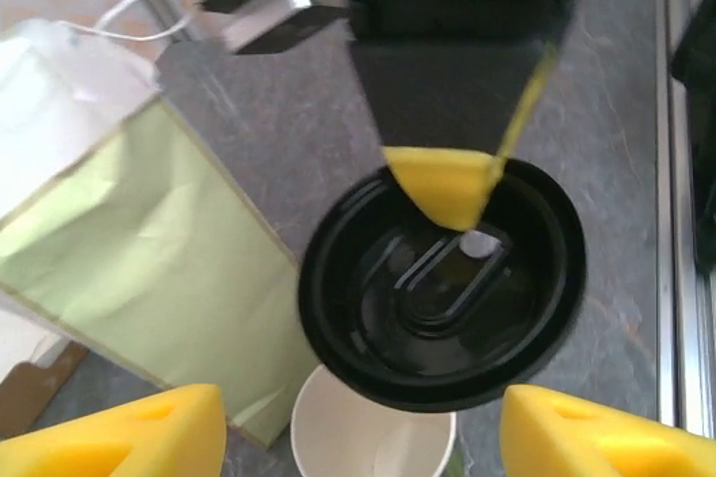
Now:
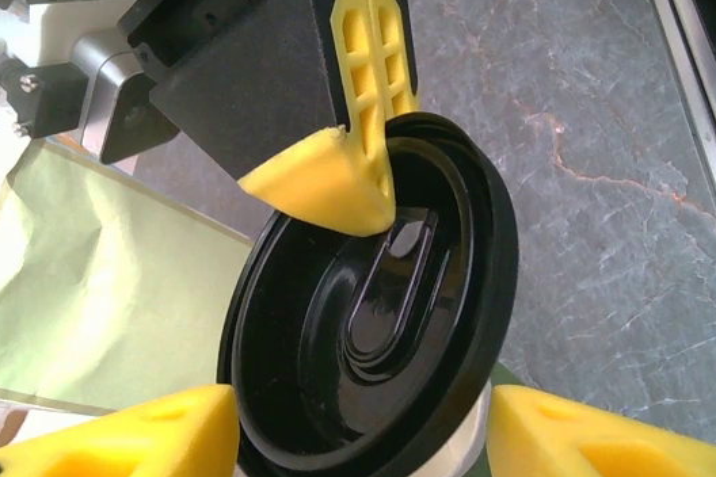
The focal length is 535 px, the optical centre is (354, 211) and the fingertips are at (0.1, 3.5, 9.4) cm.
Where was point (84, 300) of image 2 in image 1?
[132, 245]
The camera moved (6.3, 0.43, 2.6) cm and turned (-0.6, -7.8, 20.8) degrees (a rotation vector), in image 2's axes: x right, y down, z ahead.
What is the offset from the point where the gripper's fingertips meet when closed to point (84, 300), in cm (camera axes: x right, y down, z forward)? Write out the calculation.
Same point in image 1: (132, 245)
Lens distortion: small
Without the rotation = (132, 245) rotated by (0.6, 7.8, -20.8) degrees = (236, 299)
Disparity in x = 236 - 84 = 152 px
Pixels from centre = 236 - 354 = -118 px
Depth = (focal length × move right - pixels from centre × move ahead) / disparity = (535 × 6.3 - (-118) × 2.6) / 152 = (3370.5 - (-306.8)) / 152 = 3677.3 / 152 = 24.2 cm
Right of the camera = (x - centre x) × depth / focal length = (84 - 354) × 24.2 / 535 = -12.2 cm
Down from the camera = (y - centre y) × depth / focal length = (300 - 211) × 24.2 / 535 = 4.0 cm
From the fingertips = (right, down, depth) - fingertips = (-12.2, 4.0, 24.2) - (0.1, 3.5, 9.4) = (-12.3, 0.5, 14.8) cm
Between the fingers? no
